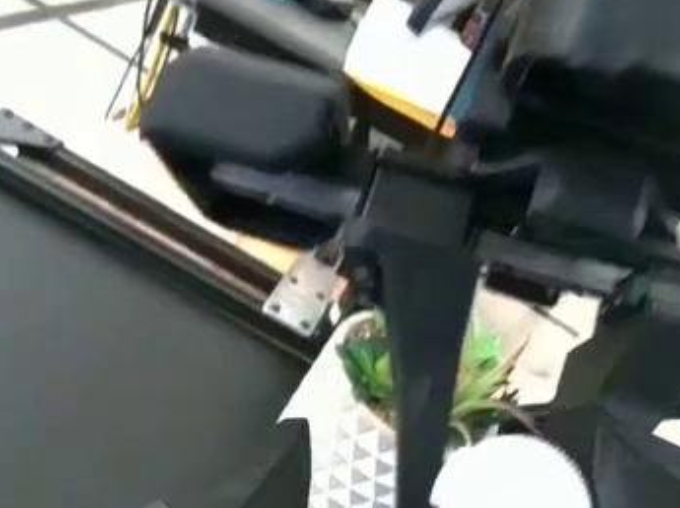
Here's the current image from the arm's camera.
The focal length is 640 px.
**Question:** Which way should the camera turn, left or right, for the white cap @ (513,489) to still be visible after whatever is at the centre of the current view has left the frame?
[a] left [b] right
**Answer:** [b]

**Question:** Would you need to subtract from the white cap @ (513,489)'s x-coordinate to reach the centre's x?
[a] yes [b] no
**Answer:** [a]

